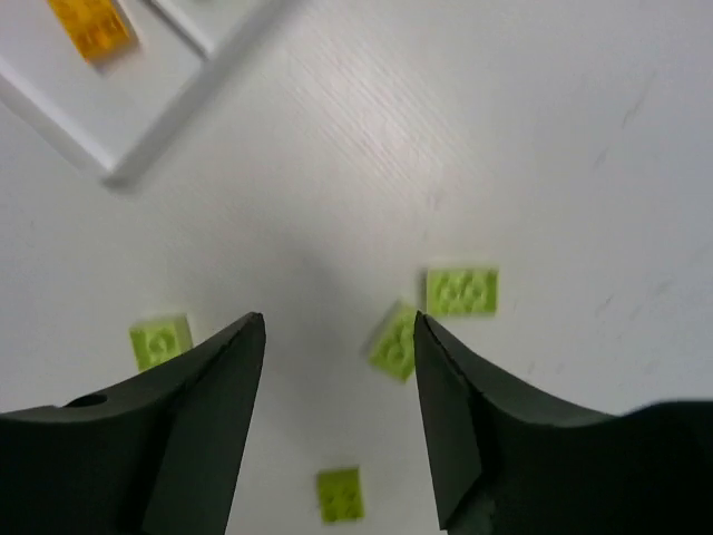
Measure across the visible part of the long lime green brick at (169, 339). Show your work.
True size ≈ 3.8 cm
Opposite edges: (134, 348), (189, 334)
Size in pixels = √((189 − 134)² + (348 − 334)²) = 57 px
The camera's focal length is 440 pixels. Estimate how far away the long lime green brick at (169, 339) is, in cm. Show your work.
Depth = focal length × true size ÷ size in pixels = 440 × 3.8 ÷ 57 = 29.3 cm
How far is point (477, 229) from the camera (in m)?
0.294
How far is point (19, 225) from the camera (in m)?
0.286
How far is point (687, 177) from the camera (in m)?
0.290
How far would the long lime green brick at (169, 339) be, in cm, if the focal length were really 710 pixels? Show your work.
Depth = focal length × true size ÷ size in pixels = 710 × 3.8 ÷ 57 = 47.3 cm
